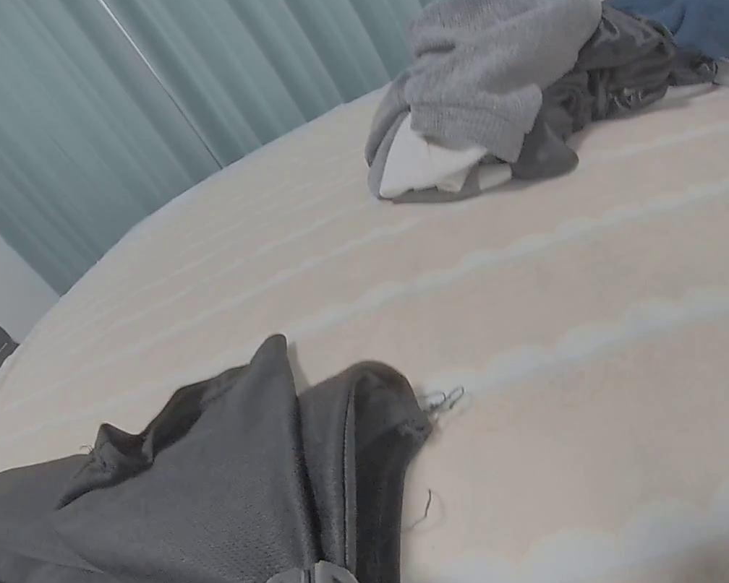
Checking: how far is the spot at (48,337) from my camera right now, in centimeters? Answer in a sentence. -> In camera coordinates, the spot at (48,337) has a depth of 65.8 centimeters.
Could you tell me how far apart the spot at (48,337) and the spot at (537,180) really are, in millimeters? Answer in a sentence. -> The spot at (48,337) and the spot at (537,180) sit about 931 millimeters from each other.
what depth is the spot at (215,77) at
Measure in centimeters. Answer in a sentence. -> The spot at (215,77) has a depth from the camera of 136.8 centimeters.
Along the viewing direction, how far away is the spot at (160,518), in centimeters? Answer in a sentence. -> The spot at (160,518) has a depth from the camera of 11.1 centimeters.
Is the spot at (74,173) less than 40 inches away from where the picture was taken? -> No.
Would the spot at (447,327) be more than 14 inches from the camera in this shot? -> No.
